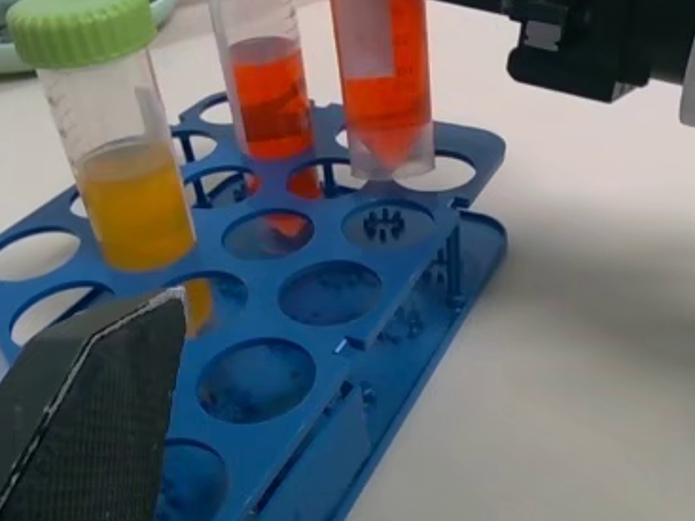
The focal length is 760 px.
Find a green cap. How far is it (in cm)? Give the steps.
Location: (80, 25)
Opposite edges: (14, 38), (150, 11)
Apparent size = sqrt((150 - 14)^2 + (38 - 11)^2) = 139 px
Real size ≈ 3.2 cm
Depth = focal length * real size / apparent size = 760 * 3.2 / 139 = 17.5 cm
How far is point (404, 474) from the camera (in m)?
0.204
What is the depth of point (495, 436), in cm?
21.2
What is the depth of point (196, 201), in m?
0.267
